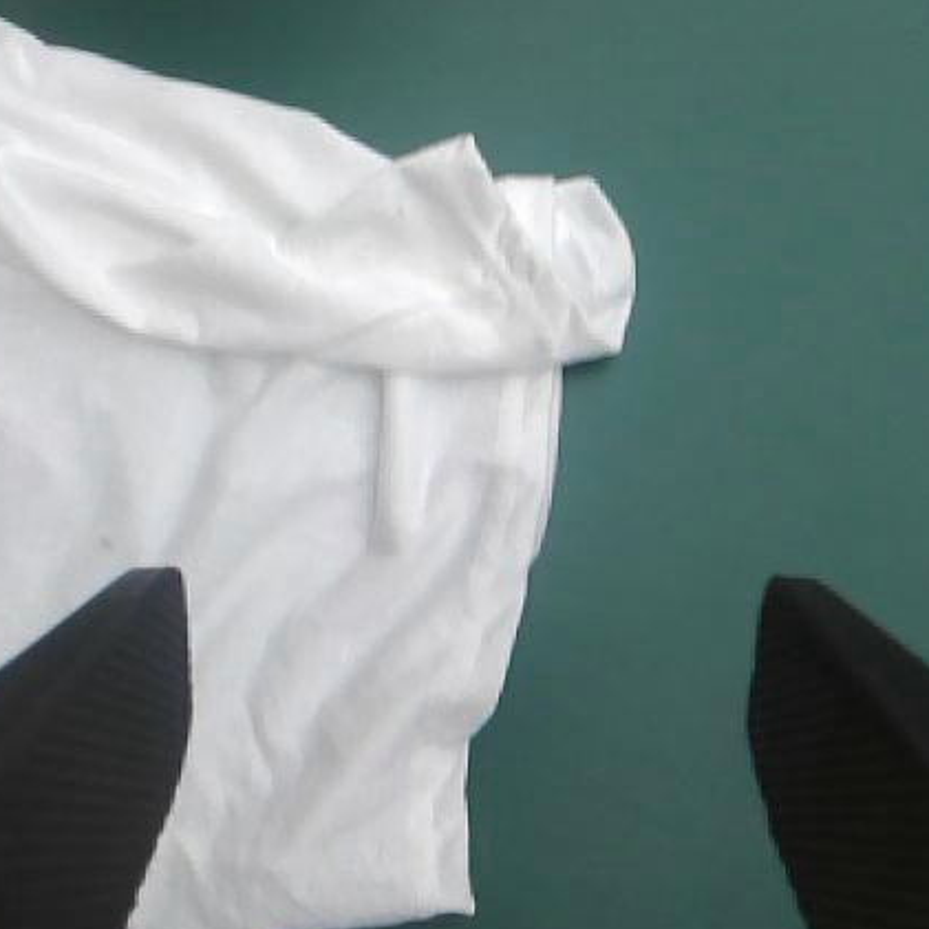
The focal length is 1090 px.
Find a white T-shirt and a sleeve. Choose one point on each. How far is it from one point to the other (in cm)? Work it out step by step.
White T-shirt: at (102, 316), depth: about 39.1 cm
Sleeve: at (210, 217), depth: about 40.3 cm
Offset across the image: about 5.2 cm
Depth offset = 40.3 - 39.1 = 1.2 cm
Distance = sqrt(offset across the image^2 + depth offset^2) = sqrt(5.2^2 + 1.2^2) = 5.3 cm
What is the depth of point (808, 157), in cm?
42.1
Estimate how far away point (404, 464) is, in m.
0.383
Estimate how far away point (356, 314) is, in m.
0.393
